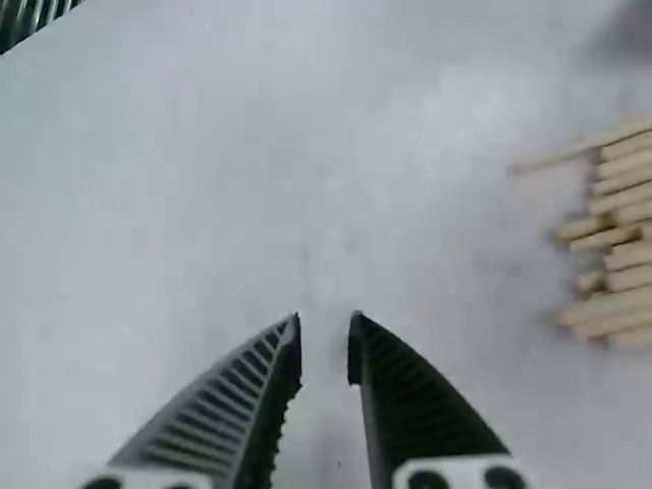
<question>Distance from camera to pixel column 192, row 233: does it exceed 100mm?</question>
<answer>yes</answer>
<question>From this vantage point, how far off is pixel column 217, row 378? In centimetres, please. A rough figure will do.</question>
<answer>Depth: 11cm.</answer>
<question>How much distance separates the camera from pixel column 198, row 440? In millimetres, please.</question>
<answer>About 87mm.</answer>
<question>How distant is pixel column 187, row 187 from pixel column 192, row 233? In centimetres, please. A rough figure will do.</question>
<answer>That's roughly 3cm.</answer>
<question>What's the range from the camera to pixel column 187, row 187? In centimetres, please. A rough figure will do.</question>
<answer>The depth is 23cm.</answer>
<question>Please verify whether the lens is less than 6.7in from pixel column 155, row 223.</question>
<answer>no</answer>
